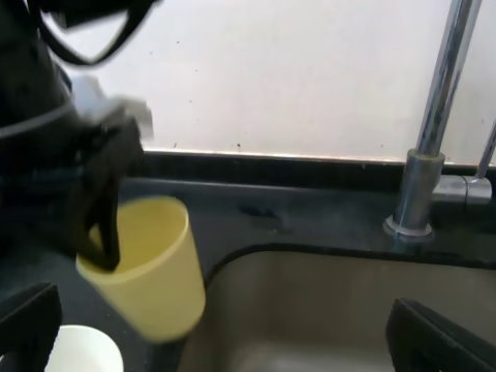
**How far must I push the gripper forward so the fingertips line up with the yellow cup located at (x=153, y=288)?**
Roughly 0.091 m

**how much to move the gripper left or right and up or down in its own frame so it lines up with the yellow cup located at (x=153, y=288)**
Left by 0.047 m / down by 0.083 m

